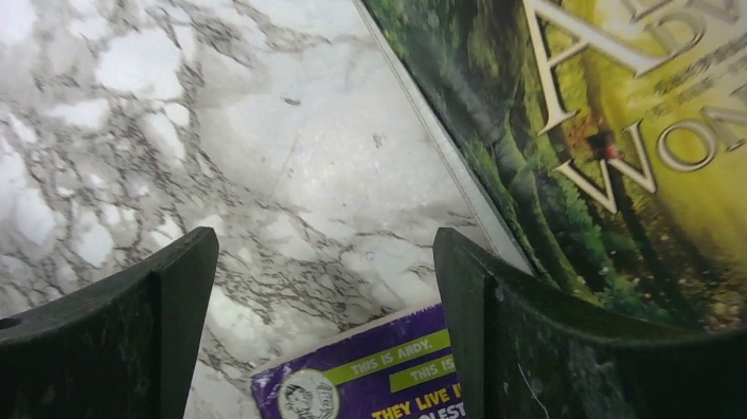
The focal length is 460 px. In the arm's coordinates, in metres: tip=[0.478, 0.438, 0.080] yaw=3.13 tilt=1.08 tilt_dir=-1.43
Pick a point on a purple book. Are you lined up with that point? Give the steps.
Purple book: pixel (375, 382)
Spot straight below the gripper: (361, 244)
Gap right in the picture ≈ 0.010 m
Gap up in the picture ≈ -0.052 m
Picture right, in the arm's axes = (cos(yaw), sin(yaw)) = (cos(3.13), sin(3.13)) = (-1.000, 0.012)
Picture up, in the arm's axes = (-sin(yaw), cos(yaw)) = (-0.012, -1.000)
Move = gap right * picture right + gap up * picture up = 0.010 * (-1.000, 0.012) + (-0.052) * (-0.012, -1.000) = (-0.009, 0.052) m
New position = tip + move = (0.478, 0.438) + (-0.009, 0.052) = (0.469, 0.490) m
Distance to move = sqrt((-0.009)^2 + 0.052^2) = 0.053 m
Lined up (within 0.02 m)? 0.053 >= 0.02, so no
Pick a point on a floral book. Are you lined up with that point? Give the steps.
Floral book: pixel (588, 36)
Spot straight below the gripper: (361, 244)
Gap right in the picture ≈ 0.077 m
Gap up in the picture ≈ 0.046 m
Picture right, in the arm's axes = (cos(yaw), sin(yaw)) = (cos(3.13), sin(3.13)) = (-1.000, 0.012)
Picture up, in the arm's axes = (-sin(yaw), cos(yaw)) = (-0.012, -1.000)
Move = gap right * picture right + gap up * picture up = 0.077 * (-1.000, 0.012) + 0.046 * (-0.012, -1.000) = (-0.078, -0.045) m
New position = tip + move = (0.478, 0.438) + (-0.078, -0.045) = (0.400, 0.393) m
Distance to move = sqrt((-0.078)^2 + (-0.045)^2) = 0.090 m
Lined up (within 0.02 m)? 0.090 >= 0.02, so no
